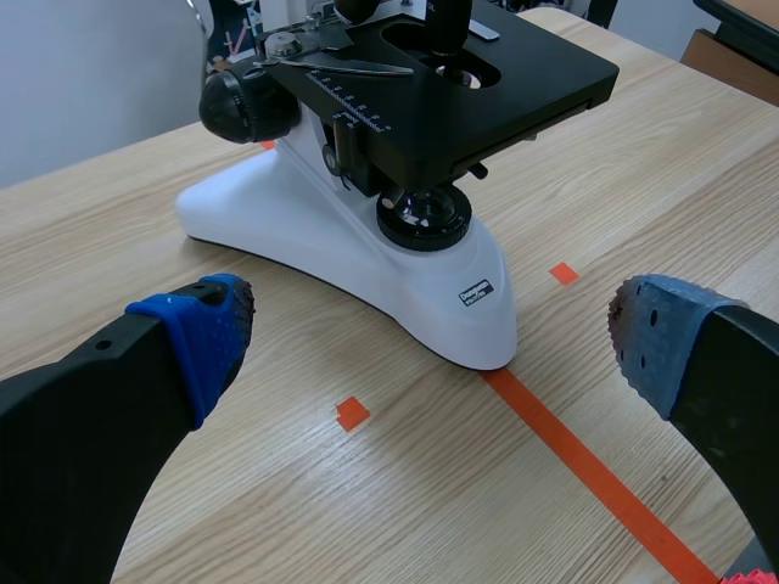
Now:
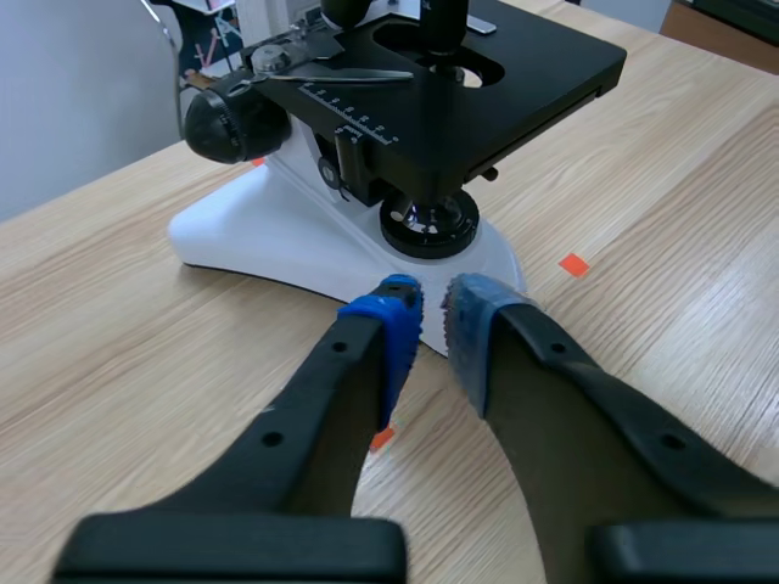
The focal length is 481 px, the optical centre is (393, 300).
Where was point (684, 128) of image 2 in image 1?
[688, 153]
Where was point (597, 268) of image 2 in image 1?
[585, 278]
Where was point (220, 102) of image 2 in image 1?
[236, 84]
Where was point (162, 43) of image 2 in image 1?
[194, 28]
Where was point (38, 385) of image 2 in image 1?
[37, 337]
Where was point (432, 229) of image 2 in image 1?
[424, 222]
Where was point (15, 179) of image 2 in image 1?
[37, 147]
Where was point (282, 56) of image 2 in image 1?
[294, 43]
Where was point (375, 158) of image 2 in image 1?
[368, 145]
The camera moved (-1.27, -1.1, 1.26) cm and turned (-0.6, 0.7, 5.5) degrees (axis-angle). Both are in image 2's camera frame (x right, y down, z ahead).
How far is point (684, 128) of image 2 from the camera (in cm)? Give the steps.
Same point in image 1: (688, 153)
Lens distortion: small
Corrected for the turn = (688, 153) rotated by (0.6, -0.7, -5.5) degrees = (665, 121)
Shift in x = 665 - 684 = -19 px
Pixels from centre = 665 - 393 = 272 px
Depth = (focal length · move right - pixels from centre · move ahead) / shift = (481 · (-1.27) - 272 · 1.26) / (-19) = (-610.87 - 342.72) / (-19) = -953.59 / (-19) = 50.2 cm
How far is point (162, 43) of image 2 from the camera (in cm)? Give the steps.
Same point in image 1: (194, 28)
Lens distortion: small
Corrected for the turn = (194, 28) rotated by (0.6, -0.7, -5.5) degrees = (160, 41)
Shift in x = 160 - 162 = -2 px, too small to triangulate
Depth by eye ≈ 137.8 cm
